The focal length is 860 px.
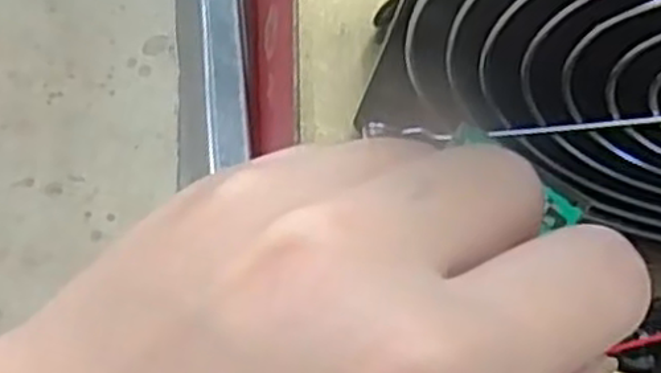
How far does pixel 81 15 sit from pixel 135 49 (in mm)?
22

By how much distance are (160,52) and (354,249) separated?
0.166m

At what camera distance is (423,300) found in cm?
12.5

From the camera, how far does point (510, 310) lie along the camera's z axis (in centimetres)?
12.9

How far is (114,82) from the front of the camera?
26.8cm

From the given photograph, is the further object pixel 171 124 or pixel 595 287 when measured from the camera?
pixel 171 124

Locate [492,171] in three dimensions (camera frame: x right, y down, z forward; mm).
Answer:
(27, -3, 152)

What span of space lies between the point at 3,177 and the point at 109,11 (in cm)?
6.7

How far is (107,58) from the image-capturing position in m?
0.270

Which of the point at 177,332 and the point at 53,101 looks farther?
the point at 53,101

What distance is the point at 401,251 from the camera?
0.429 ft

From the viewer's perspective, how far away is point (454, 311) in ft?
0.410

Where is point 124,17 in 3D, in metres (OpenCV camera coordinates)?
(-0.068, -0.056, 0.277)

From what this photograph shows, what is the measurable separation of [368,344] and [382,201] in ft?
0.079

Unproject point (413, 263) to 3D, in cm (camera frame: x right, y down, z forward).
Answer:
(1.2, 1.1, 13.1)

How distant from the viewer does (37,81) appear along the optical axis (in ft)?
0.857

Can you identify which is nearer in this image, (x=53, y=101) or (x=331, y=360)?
(x=331, y=360)

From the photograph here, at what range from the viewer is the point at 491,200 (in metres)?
0.148

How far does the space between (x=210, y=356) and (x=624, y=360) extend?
104 millimetres

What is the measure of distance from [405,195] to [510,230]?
0.066 feet

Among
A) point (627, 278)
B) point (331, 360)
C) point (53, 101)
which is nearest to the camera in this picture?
point (331, 360)

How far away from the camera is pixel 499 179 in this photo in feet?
0.497

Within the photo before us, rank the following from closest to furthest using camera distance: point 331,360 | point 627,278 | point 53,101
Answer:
point 331,360
point 627,278
point 53,101
